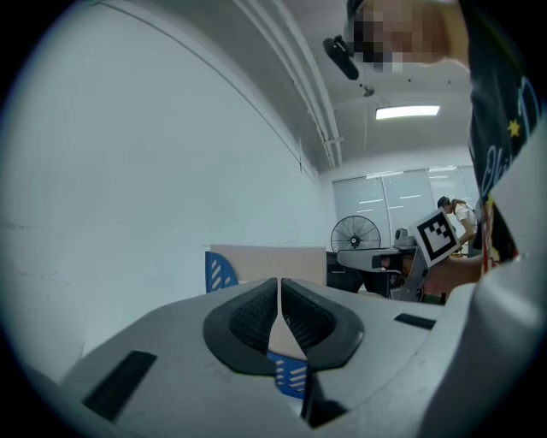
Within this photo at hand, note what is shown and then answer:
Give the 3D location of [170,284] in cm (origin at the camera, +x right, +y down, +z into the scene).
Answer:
(-38.5, 24.4, 37.0)

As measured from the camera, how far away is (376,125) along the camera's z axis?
2.193 m

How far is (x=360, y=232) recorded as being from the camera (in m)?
1.907

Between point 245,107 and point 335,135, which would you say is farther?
point 335,135

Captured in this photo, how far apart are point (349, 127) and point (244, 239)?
3.552 m

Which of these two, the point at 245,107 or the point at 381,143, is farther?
the point at 381,143

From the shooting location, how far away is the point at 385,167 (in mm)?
2247

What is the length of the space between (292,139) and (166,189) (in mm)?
1790

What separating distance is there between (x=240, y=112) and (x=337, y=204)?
8.683 feet

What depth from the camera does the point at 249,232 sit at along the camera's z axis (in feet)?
2.546

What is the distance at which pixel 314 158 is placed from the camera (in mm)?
2822

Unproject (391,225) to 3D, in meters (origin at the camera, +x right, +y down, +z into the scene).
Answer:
(2.406, 0.143, 2.125)

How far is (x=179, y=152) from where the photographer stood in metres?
0.431

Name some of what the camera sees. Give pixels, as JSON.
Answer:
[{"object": "folder", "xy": [269, 264]}]

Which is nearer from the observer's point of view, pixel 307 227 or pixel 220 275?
pixel 220 275

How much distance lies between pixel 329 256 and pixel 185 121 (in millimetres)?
1175

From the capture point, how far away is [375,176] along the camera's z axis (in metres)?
2.370

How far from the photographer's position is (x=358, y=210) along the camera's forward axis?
252.2 cm
